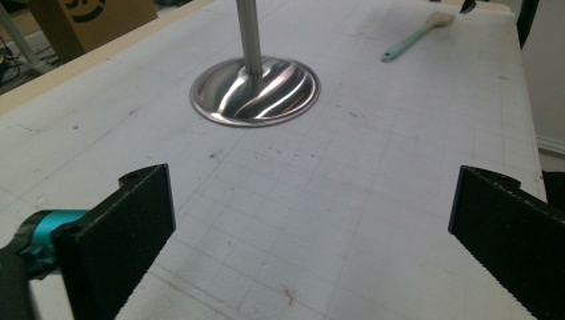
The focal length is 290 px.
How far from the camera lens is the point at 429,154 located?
0.255m

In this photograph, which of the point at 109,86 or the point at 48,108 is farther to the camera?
the point at 109,86

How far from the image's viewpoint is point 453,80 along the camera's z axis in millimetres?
336

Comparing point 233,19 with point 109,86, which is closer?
point 109,86

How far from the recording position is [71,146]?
0.273 metres

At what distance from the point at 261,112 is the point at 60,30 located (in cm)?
162.0

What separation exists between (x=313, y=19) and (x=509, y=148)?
34.3 centimetres

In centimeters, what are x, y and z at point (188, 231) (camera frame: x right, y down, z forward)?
(-6.7, 5.1, 20.7)

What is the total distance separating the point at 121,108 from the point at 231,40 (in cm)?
19.1

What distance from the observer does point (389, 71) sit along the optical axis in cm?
35.3

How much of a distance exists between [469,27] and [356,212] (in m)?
0.403

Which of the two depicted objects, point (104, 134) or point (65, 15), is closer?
point (104, 134)

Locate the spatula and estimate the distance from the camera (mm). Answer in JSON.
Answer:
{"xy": [412, 42], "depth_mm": 404}

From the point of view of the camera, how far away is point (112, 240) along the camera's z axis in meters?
0.063

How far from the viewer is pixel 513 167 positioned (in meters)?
0.242

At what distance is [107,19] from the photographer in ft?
4.763

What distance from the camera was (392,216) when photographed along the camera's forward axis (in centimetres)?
21.2

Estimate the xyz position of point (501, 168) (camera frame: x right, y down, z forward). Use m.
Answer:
(0.184, 0.007, 0.241)
